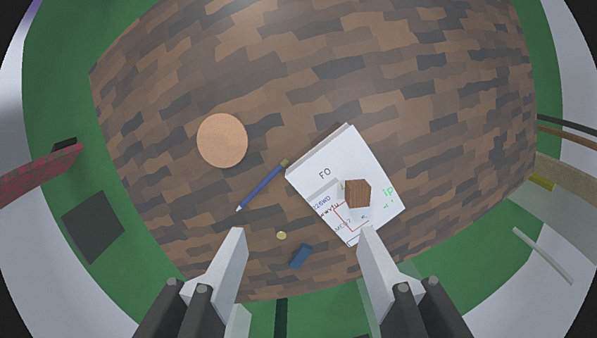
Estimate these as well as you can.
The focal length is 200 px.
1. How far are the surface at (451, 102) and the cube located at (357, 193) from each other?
~25.4 cm
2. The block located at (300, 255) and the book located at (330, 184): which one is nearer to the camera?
the book
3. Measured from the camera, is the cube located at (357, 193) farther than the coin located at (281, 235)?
no
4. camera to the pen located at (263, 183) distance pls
~30.1 cm
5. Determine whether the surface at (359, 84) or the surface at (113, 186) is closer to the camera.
the surface at (359, 84)
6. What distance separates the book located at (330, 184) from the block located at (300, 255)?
~16.4 cm
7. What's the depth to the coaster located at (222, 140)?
~28.4 cm
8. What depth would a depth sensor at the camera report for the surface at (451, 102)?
~26.7 cm
